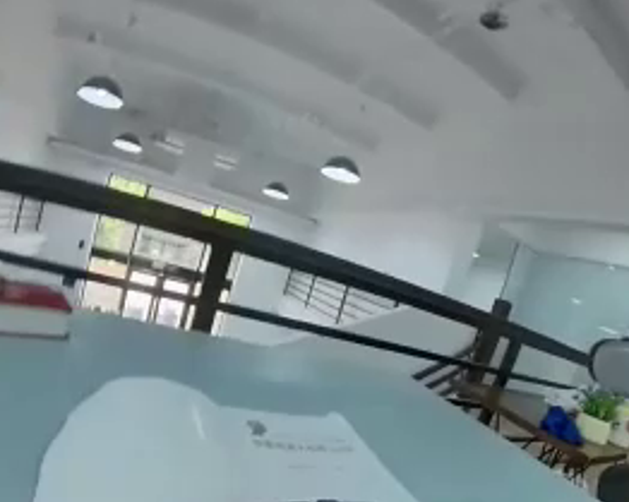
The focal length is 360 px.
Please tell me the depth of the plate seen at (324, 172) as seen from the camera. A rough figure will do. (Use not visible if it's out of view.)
not visible
How far does the camera sit from the point at (30, 193)? A rough figure will do.
78 cm
Who's closer to the camera, the point at (603, 452) or the point at (507, 97)?
The point at (603, 452)
